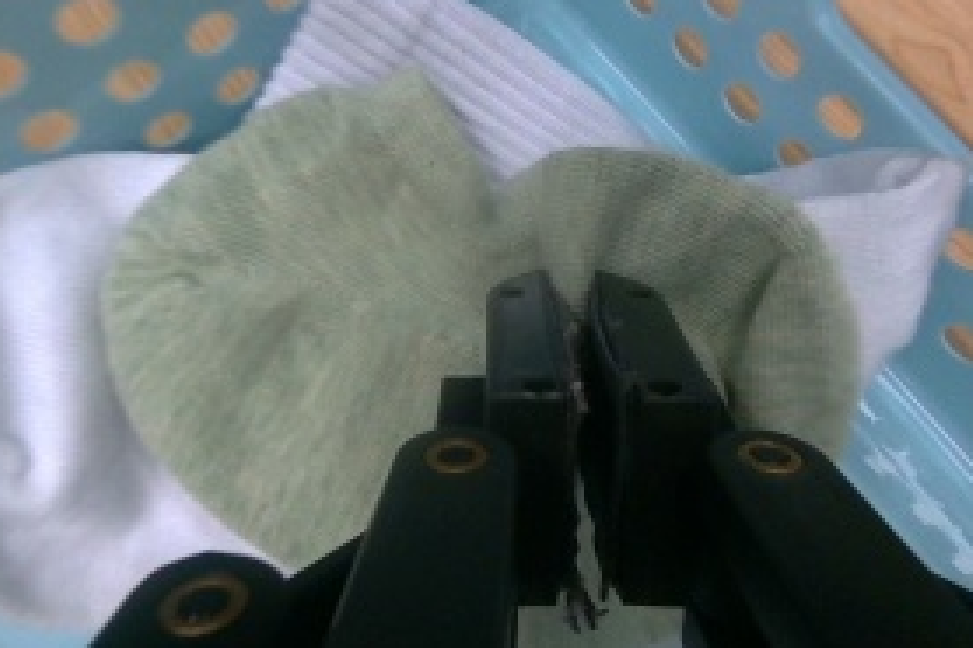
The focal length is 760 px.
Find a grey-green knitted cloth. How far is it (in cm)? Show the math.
Position in the image: (316, 257)
Edges: (112, 370), (806, 221)
Apparent size = √((806 − 112)² + (370 − 221)²) = 710 px
Actual size ≈ 10.5 cm
Distance from the camera = focal length × actual size ÷ apparent size = 760 × 10.5 ÷ 710 = 11.2 cm
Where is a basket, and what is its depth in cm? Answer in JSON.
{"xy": [12, 26], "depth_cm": 10.1}
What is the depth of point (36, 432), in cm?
11.7
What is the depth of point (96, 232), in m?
0.121
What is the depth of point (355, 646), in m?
0.051
